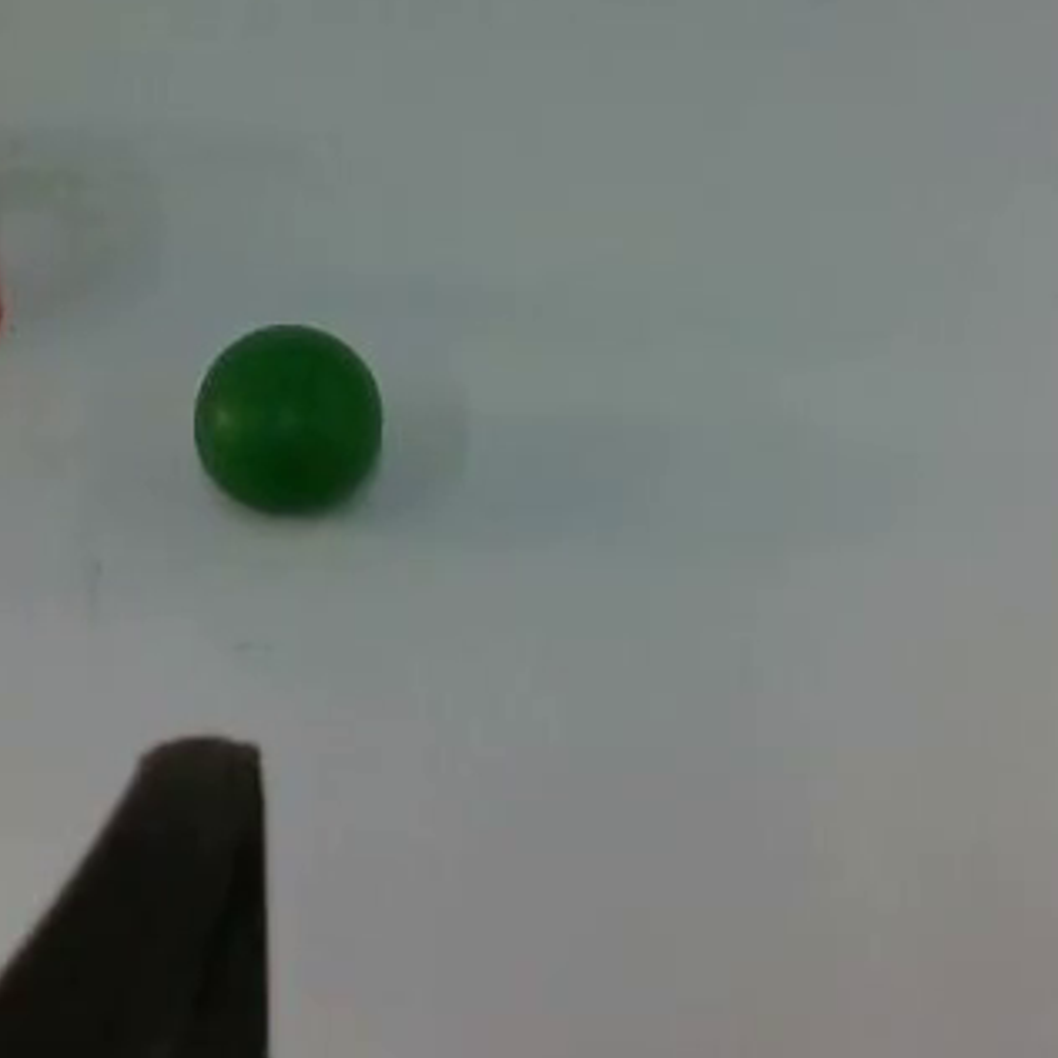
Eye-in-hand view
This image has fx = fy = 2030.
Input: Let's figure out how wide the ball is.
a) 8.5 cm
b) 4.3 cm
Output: b)
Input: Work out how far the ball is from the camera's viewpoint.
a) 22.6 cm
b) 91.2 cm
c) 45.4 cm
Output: c)
